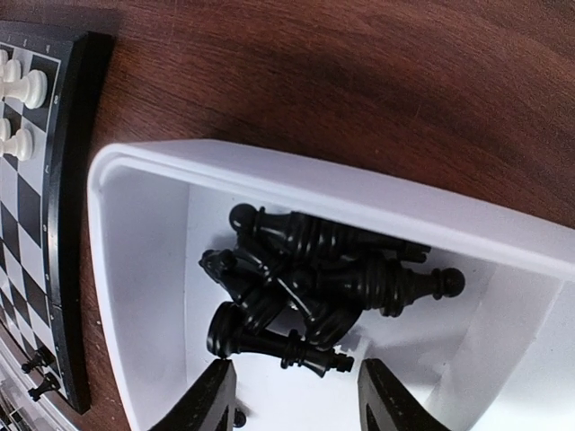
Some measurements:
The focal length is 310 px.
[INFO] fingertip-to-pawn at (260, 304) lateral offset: 1.1cm left
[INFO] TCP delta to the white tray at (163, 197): 4.0cm left; 5.7cm up; 1.6cm forward
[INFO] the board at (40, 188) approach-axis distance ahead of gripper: 4.3cm
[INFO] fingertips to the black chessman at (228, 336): 2.1cm left; 2.0cm up; 0.0cm forward
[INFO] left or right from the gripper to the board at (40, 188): left
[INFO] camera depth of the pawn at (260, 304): 8.4cm
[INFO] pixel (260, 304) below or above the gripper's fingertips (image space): above
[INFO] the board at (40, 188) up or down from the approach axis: up
